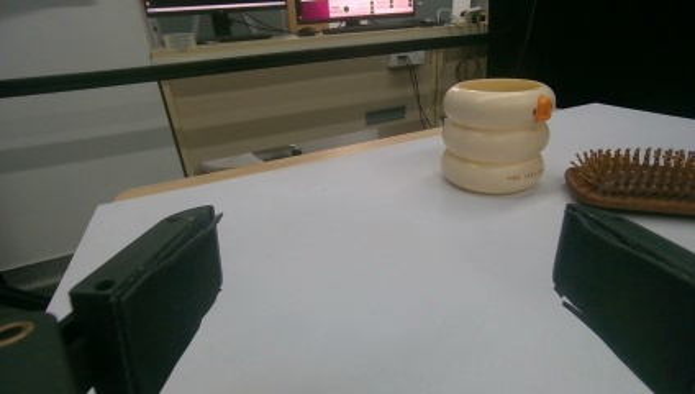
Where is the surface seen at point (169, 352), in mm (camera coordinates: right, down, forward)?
(-35, 30, 69)

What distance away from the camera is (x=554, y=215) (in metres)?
0.31

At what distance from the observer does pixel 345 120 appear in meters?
1.61

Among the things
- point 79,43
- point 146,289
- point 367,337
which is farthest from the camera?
point 79,43

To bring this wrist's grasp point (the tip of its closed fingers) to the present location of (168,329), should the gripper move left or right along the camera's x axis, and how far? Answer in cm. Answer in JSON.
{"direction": "left", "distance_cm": 4.4}

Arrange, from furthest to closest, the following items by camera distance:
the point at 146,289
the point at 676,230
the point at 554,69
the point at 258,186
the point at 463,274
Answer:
the point at 554,69
the point at 258,186
the point at 676,230
the point at 463,274
the point at 146,289

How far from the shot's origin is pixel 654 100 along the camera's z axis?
3.995ft

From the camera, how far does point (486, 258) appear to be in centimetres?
26.3

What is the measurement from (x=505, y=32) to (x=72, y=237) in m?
1.82

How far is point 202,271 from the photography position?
0.08m

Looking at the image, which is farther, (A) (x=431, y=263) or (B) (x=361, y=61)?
(B) (x=361, y=61)

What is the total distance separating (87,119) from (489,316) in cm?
141.1

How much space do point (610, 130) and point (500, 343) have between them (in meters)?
0.46

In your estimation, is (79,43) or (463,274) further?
(79,43)

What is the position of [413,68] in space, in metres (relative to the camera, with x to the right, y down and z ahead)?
(0.300, -0.589, 1.622)

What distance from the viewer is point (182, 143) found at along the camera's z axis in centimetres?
136.9

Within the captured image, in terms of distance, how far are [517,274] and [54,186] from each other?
150.4 cm

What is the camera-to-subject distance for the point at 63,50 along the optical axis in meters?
1.09

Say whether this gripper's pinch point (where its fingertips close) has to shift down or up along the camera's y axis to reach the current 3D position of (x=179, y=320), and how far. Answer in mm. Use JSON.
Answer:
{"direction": "down", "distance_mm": 18}

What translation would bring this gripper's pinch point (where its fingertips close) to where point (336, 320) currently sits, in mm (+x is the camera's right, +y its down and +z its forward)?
(-17, 68, 103)

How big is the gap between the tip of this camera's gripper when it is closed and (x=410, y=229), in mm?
200

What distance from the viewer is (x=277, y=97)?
4.756 ft

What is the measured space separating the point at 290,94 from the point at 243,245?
4.128 feet

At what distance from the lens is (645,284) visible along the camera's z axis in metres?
0.07

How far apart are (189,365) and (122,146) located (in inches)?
51.90

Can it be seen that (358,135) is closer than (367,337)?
No

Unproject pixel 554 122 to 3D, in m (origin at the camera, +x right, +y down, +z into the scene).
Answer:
(0.330, -0.119, 0.564)
